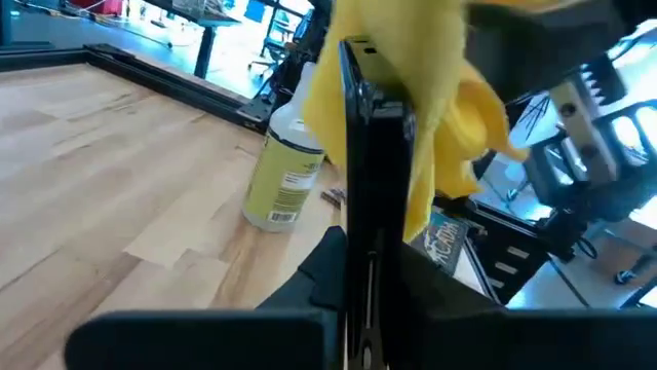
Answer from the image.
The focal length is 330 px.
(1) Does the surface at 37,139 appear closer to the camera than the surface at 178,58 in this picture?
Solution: yes
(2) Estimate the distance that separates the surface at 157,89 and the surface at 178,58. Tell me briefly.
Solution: ~3306 mm
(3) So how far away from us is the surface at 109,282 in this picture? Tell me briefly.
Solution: Approximately 261 mm.
